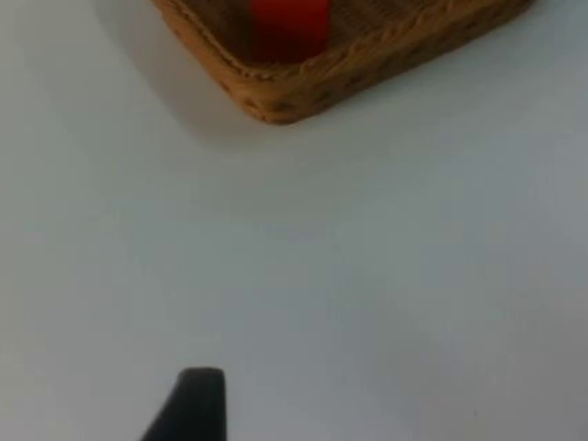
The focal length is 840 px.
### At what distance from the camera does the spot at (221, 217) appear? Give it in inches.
Roughly 19.4 inches.

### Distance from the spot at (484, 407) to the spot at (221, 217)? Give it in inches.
It comes to 7.0 inches.

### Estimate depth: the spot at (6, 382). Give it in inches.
The camera is 16.7 inches from the spot at (6, 382).

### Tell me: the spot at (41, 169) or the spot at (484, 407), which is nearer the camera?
The spot at (484, 407) is in front.

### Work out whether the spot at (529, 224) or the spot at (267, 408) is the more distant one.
The spot at (529, 224) sits farther back.

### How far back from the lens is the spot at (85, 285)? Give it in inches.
It's 18.2 inches away.

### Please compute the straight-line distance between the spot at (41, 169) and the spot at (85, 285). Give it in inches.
I'd say 3.7 inches.

